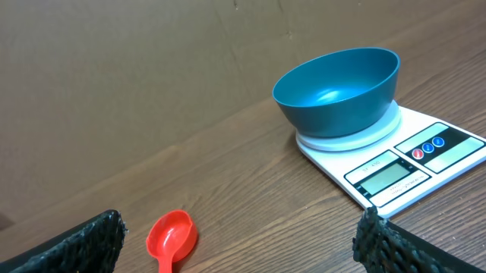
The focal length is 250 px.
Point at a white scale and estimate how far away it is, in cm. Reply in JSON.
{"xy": [390, 162], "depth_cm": 28.0}
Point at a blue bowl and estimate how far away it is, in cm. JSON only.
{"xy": [335, 93], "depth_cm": 40.6}
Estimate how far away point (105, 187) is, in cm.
56.3
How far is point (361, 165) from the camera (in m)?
0.291
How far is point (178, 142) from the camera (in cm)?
61.1
